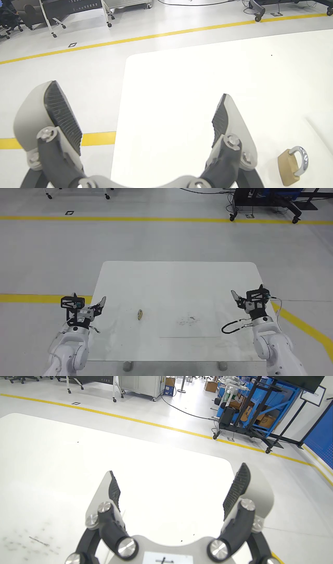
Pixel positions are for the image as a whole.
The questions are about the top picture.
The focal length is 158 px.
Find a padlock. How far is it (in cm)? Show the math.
Pixel: (290, 168)
Opposite edges: (287, 149), (298, 180)
Apparent size = sqrt((298 - 287)**2 + (180 - 149)**2) = 33 px
True size ~ 4.3 cm
Depth = focal length * true size / apparent size = 158 * 4.3 / 33 = 20.6 cm
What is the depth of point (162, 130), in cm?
32.1
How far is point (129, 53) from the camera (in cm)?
192.7
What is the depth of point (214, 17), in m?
2.25
